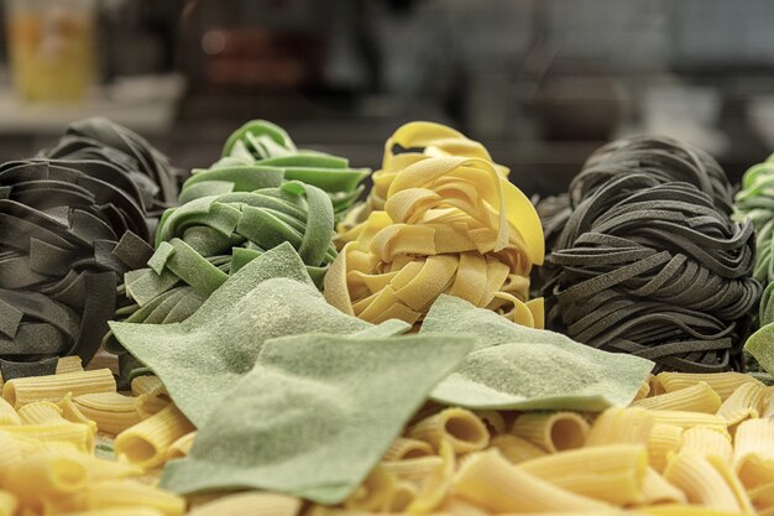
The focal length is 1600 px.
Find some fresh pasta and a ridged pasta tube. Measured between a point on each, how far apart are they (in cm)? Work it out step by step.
Fresh pasta: pixel (552, 430), depth ≈ 47.7 cm
Ridged pasta tube: pixel (513, 488), depth ≈ 43.8 cm
Difference in the image plane ≈ 1.9 cm
Depth difference = 47.7 - 43.8 = 3.9 cm
Total distance = √(difference in the image plane² + depth difference²) = √(1.9² + 3.9²) = 4.3 cm
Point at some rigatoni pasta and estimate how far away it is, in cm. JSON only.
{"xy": [684, 400], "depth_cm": 51.8}
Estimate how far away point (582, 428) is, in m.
0.469
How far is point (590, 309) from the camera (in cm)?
55.2
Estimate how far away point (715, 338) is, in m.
0.549
